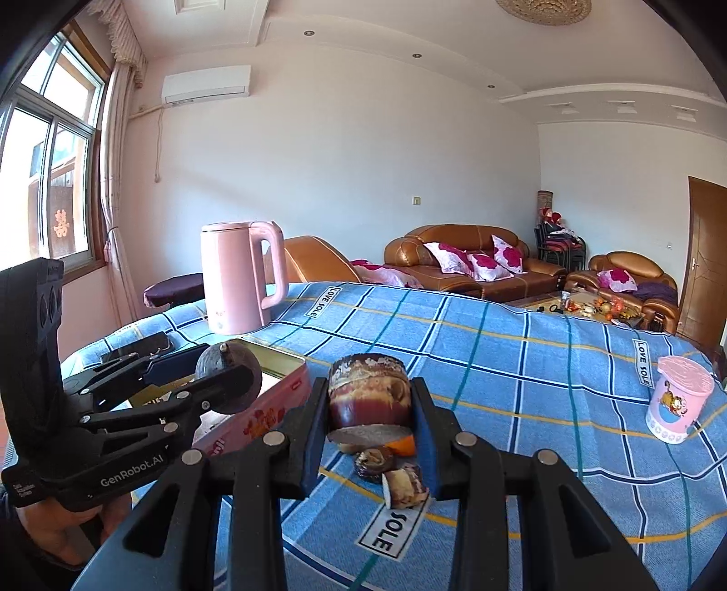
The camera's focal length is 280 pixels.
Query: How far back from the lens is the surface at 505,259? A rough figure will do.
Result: 2.7 m
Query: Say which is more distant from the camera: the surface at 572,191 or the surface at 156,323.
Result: the surface at 572,191
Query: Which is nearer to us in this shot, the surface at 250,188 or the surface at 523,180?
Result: the surface at 250,188
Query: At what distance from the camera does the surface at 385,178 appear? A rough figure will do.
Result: 2.6 m
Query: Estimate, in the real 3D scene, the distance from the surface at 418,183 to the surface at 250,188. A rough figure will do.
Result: 1.7 m
